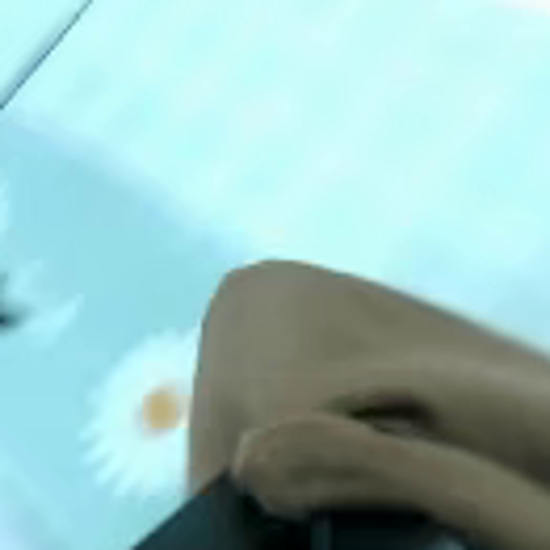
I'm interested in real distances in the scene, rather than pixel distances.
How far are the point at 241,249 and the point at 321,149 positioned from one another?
0.094 m

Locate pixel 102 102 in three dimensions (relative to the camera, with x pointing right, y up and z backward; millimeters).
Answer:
(-146, 146, -817)

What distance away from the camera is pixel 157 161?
759mm

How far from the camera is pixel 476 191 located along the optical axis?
61.3cm

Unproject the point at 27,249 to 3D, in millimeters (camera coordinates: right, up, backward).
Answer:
(-199, 20, -777)

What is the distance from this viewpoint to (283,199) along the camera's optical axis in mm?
686

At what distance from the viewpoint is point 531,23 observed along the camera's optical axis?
0.652 meters

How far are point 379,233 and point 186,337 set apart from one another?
5.94 inches

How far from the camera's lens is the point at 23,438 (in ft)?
2.265

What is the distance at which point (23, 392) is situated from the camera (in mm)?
710

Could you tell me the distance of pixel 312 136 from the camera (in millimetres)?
701

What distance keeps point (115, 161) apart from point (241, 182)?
127 millimetres

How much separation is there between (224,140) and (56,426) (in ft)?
0.808

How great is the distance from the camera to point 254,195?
70.0 cm

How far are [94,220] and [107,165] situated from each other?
2.01 inches

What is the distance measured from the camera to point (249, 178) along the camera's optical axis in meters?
0.709

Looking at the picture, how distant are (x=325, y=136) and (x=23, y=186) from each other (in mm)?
276

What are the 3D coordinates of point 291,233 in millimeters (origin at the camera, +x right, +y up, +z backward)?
(12, 29, -666)
